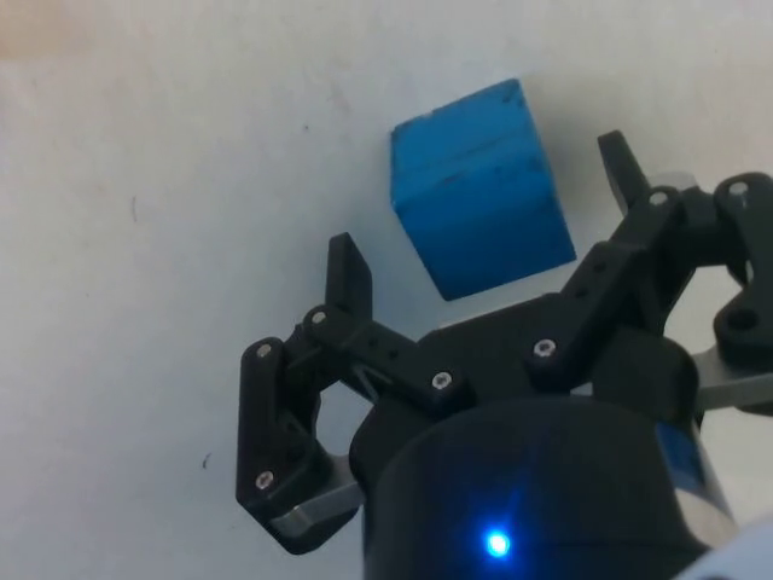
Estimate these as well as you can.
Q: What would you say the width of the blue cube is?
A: 0.050 meters
